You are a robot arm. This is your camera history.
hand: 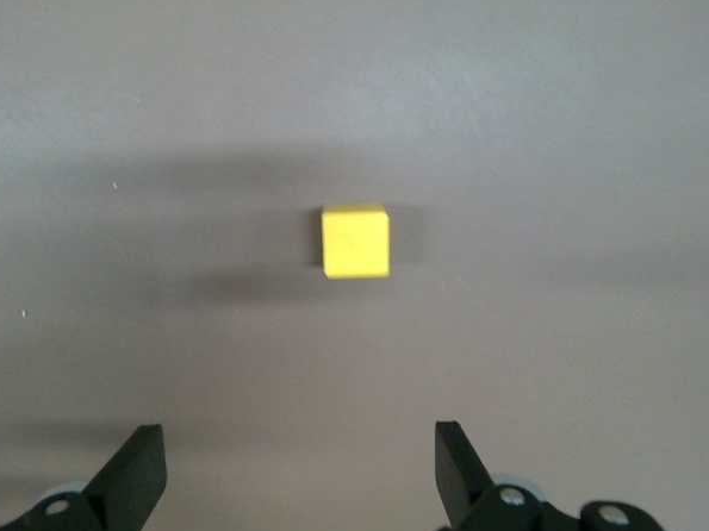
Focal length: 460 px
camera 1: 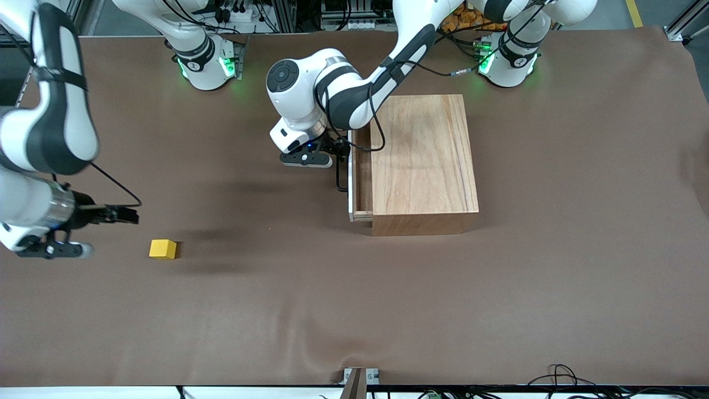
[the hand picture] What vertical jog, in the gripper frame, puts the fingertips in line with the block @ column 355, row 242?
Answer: Up by 0.053 m.
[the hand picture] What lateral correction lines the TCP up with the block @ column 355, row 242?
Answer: Right by 0.032 m.
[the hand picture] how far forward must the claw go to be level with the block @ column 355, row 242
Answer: 0.202 m.
